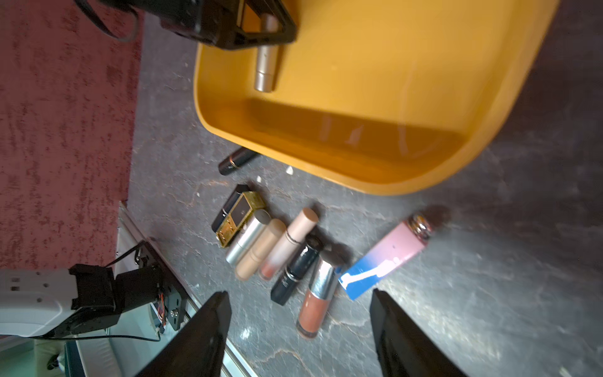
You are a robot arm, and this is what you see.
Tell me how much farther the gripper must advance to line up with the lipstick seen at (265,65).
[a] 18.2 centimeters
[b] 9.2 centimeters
[a]
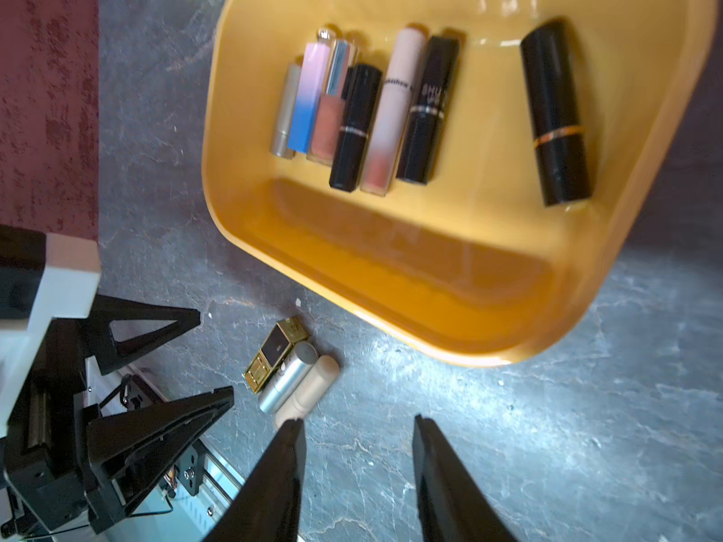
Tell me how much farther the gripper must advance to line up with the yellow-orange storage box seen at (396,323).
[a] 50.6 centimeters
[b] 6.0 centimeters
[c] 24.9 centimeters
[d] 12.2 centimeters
[b]
